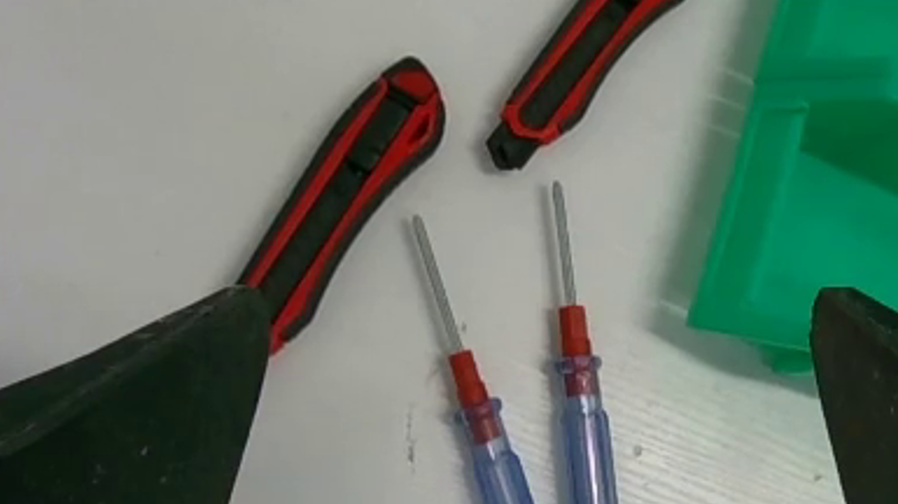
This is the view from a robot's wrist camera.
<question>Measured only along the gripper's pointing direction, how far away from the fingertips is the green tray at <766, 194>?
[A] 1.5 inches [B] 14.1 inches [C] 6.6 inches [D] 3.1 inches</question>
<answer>C</answer>
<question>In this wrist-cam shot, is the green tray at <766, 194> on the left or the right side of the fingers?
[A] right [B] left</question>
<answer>A</answer>
